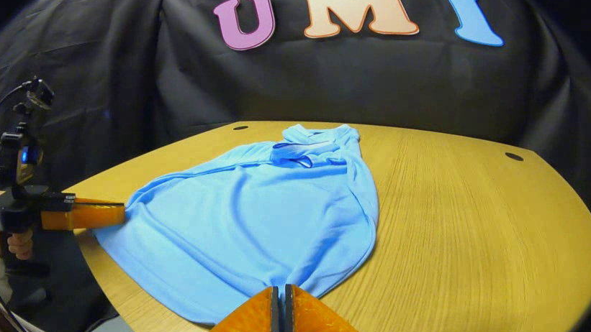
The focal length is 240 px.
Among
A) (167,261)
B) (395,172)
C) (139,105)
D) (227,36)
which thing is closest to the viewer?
(167,261)

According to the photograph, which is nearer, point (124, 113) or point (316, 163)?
point (316, 163)

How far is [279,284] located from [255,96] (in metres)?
0.79

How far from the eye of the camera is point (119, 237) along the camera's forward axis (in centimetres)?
21.2

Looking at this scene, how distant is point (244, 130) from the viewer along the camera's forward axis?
2.388ft

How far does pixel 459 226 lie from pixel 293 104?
2.260ft

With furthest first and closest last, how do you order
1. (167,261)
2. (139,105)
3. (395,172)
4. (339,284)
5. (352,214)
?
(139,105) → (395,172) → (352,214) → (167,261) → (339,284)

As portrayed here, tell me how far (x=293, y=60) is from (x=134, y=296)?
31.46 inches

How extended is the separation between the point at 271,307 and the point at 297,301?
1.6 centimetres

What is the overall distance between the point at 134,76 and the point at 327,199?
1.04m

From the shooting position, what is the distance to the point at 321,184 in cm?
32.4

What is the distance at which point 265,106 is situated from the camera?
83.1cm

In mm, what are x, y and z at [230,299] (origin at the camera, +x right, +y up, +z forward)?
(-50, -116, 145)

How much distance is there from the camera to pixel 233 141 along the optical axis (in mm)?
603

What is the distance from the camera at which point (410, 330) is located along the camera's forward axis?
0.10m

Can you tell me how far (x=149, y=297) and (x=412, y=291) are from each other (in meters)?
0.22

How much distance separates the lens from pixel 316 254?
187 mm

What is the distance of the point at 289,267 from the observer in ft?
0.58

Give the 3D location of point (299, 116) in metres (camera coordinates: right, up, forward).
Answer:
(0.014, 0.201, 0.797)

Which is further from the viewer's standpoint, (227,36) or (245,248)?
(227,36)

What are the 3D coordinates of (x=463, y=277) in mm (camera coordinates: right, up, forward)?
(151, -103, 137)

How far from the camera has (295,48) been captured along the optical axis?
68.4 centimetres

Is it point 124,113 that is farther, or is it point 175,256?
point 124,113
